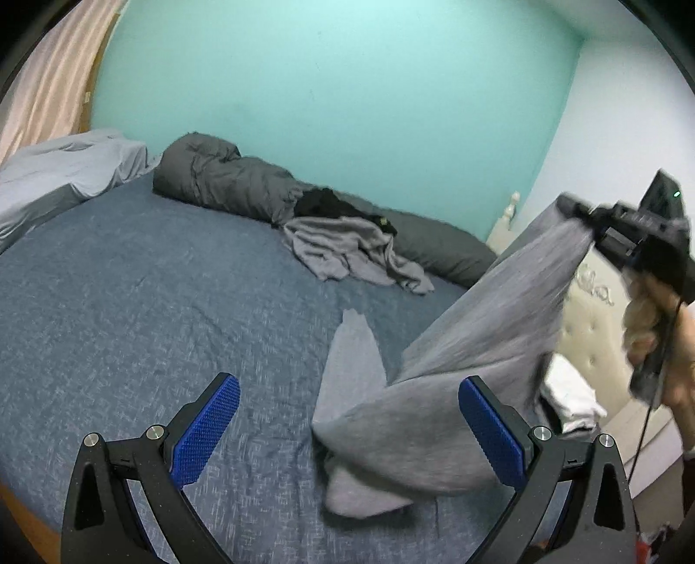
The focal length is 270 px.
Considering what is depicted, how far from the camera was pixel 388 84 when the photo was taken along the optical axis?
3.393ft

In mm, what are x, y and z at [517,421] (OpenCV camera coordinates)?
(58, 44, 71)

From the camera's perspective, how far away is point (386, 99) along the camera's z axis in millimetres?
1082

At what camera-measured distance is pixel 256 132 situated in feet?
3.65

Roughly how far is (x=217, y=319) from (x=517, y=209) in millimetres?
1736

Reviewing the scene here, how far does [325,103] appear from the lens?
107.6cm

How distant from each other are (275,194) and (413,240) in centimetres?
61.4

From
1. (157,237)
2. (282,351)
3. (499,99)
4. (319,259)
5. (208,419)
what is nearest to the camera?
(208,419)

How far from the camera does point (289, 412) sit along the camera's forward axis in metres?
0.42

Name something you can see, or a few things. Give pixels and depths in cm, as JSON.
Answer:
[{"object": "crumpled grey garment", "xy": [356, 252], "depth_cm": 95.8}, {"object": "blue bed sheet", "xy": [130, 304], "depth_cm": 42.3}, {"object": "rolled dark grey duvet", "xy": [226, 182], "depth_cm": 87.0}, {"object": "black garment", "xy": [326, 204], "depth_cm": 94.0}]

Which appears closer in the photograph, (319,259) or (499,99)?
(319,259)

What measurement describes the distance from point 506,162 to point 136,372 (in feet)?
6.08

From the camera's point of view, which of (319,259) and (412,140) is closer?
(319,259)

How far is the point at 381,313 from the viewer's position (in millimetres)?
801

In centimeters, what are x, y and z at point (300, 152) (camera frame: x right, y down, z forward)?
(-24.2, -72.1, 120.4)

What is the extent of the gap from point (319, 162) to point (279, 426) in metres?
1.23

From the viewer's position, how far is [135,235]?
59.2 cm

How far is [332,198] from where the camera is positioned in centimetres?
97.9
